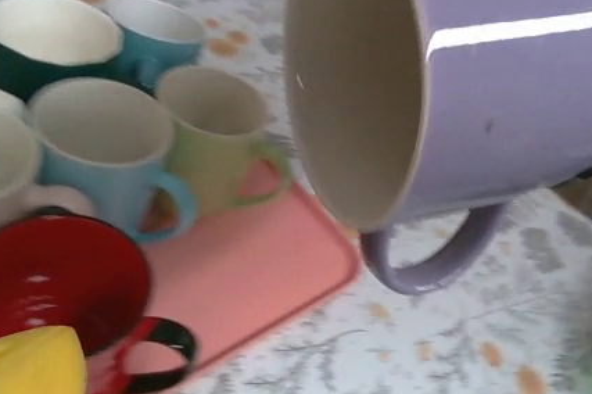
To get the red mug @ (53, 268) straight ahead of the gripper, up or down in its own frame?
Down.

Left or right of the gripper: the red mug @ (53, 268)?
Left.

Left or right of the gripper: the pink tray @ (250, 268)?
Left.

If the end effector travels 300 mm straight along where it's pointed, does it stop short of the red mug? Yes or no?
No.

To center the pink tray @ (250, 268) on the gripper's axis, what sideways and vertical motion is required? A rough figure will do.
Left: 73 mm, then down: 195 mm.

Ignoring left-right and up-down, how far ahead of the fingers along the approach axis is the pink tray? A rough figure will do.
Roughly 270 mm.

